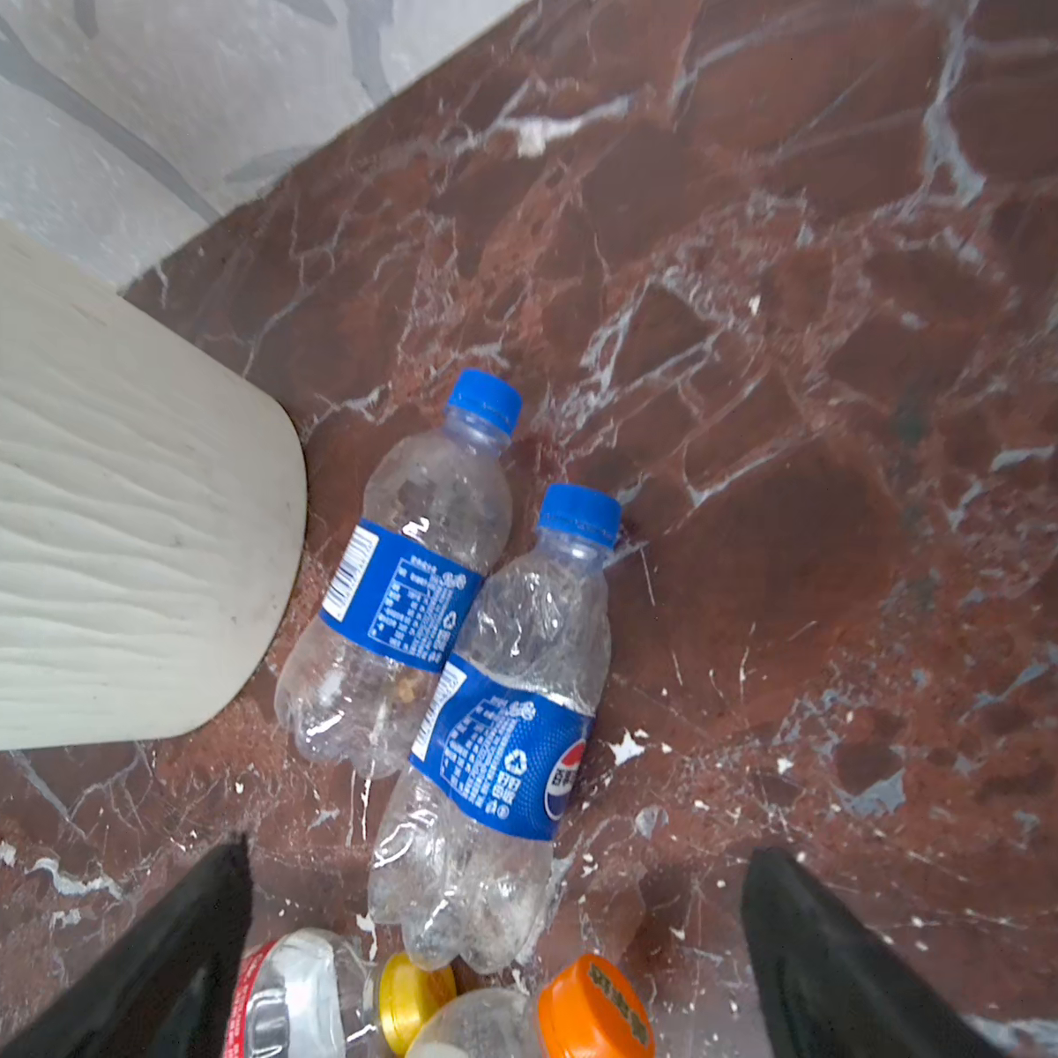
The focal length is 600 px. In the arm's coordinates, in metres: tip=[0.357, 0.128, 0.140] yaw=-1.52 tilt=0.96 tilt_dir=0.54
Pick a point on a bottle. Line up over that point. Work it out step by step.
Bottle: at (366, 659)
Where the gripper would land: (700, 813)
Gap right in the picture ≈ -0.102 m
Gap up in the picture ≈ 0.049 m
Picture right, in the arm's axes = (cos(yaw), sin(yaw)) = (cos(-1.52), sin(-1.52)) = (0.051, -0.999)
Picture up, in the arm's axes = (-sin(yaw), cos(yaw)) = (0.999, 0.051)
Move = gap right × picture right + gap up × picture up = -0.102 × (0.051, -0.999) + 0.049 × (0.999, 0.051) = (0.044, 0.104) m
Goal = tip + move = (0.357, 0.128) + (0.044, 0.104) = (0.401, 0.232) m
Distance to move = √(0.044² + 0.104²) = 0.113 m
Already lined up (within 0.02 m)? 0.113 ≥ 0.02, so no
